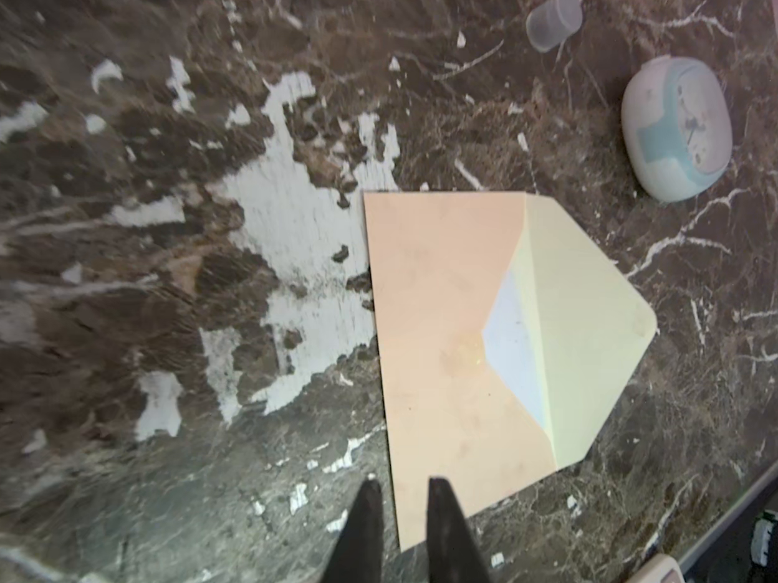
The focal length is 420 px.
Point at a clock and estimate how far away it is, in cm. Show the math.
Location: (676, 125)
Endpoints: (656, 59), (695, 195)
Span in the image = √((695 − 656)² + (195 − 59)²) = 141 px
Actual span ≈ 9.8 cm
Distance = focal length × actual span / span in the image = 420 × 9.8 / 141 = 29.2 cm
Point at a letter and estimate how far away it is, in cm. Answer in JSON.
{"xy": [517, 343], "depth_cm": 24.4}
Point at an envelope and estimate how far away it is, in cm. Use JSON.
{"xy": [442, 355], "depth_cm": 21.8}
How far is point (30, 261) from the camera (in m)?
0.140
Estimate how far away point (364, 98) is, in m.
0.210
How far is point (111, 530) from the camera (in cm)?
14.5
